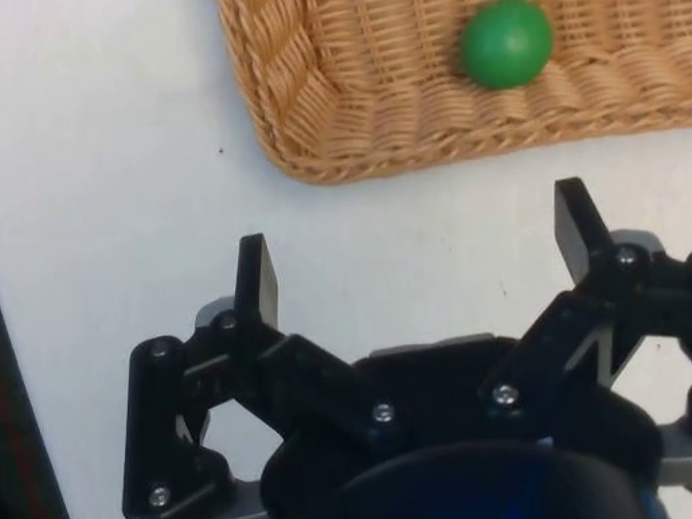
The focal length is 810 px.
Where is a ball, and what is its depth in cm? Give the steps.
Location: (507, 42)
Edge pixels: (460, 45), (554, 45)
Apparent span = 554 - 460 = 94 px
Real span: about 4.4 cm
Distance = focal length * real span / apparent span = 810 * 4.4 / 94 = 37.9 cm
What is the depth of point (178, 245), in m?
0.513
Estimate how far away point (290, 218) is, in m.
0.493
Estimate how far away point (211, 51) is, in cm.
45.8
